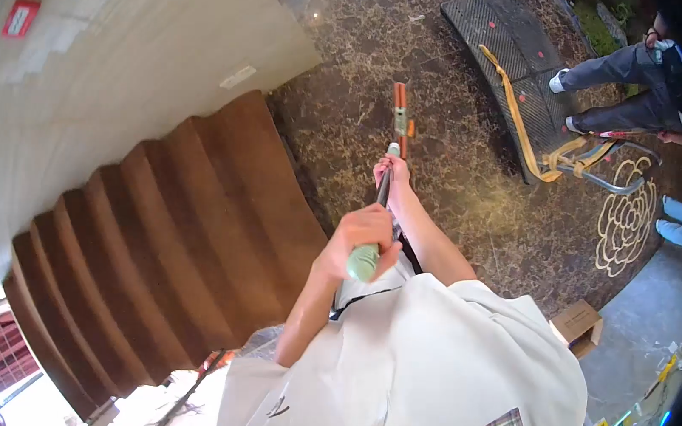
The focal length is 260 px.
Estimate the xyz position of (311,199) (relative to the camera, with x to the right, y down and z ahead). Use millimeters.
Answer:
(-169, -79, 1475)

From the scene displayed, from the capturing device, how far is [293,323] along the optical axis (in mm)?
379

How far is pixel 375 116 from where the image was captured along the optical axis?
4.277 feet

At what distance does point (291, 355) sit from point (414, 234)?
1.015ft

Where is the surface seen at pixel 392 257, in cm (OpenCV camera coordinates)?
(6.7, 5.6, 32.9)

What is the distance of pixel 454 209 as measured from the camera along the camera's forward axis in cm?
132.7

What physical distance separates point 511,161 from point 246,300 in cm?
160.6

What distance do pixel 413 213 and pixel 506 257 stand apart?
1.206 m

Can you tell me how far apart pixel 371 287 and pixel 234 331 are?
1.113m

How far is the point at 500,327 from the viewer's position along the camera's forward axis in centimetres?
21.5

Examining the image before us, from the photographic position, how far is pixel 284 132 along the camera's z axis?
1.357 metres

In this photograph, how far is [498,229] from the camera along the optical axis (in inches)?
51.15

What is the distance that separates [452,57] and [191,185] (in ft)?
4.930

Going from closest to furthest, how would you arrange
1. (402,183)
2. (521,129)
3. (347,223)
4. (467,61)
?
(347,223)
(402,183)
(521,129)
(467,61)

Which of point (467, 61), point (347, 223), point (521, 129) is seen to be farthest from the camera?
point (467, 61)

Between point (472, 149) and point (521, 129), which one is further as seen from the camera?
point (472, 149)

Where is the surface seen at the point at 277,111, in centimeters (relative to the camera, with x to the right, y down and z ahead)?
(-34.1, -56.5, 134.2)

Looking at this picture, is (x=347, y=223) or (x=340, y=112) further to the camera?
(x=340, y=112)

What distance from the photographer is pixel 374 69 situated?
1225 millimetres

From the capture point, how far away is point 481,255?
1.335 metres

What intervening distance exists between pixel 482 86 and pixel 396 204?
1.136 m

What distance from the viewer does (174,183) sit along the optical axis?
1082 millimetres
